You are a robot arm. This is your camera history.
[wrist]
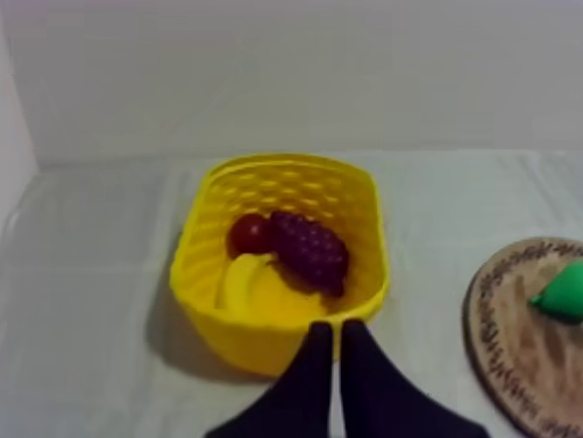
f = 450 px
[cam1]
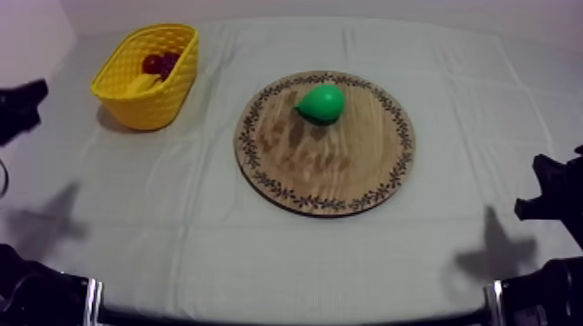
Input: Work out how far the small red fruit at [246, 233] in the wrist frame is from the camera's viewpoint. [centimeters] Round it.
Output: 51 cm, roughly.
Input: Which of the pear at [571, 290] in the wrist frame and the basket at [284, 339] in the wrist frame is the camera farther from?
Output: That's the pear.
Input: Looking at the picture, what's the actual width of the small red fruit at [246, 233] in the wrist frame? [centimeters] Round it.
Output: It measures about 5 cm.
